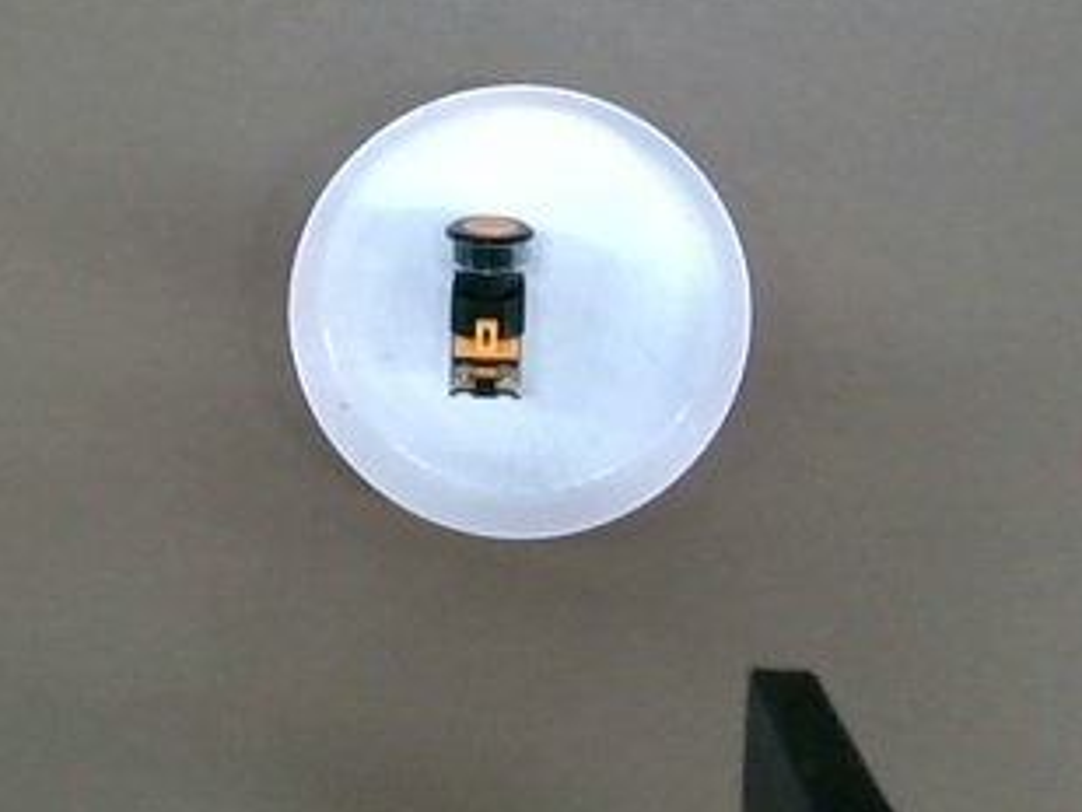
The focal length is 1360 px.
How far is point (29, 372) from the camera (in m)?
0.580
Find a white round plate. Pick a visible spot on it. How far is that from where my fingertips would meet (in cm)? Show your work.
Where the fingertips would meet: pixel (360, 701), depth ≈ 16.4 cm
White round plate: pixel (639, 292), depth ≈ 55.3 cm
Ahead = object depth - fingertip depth = 55.3 - 16.4 = 38.9 cm
Right of the fingertips ≈ 8.8 cm
Down from the fingertips ≈ -2.6 cm
Distance = √(ahead² + right² + down²) = √(38.9² + 8.8² + (-2.6)²) = 40.0 cm
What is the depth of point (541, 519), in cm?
55.6
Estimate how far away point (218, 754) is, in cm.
59.3
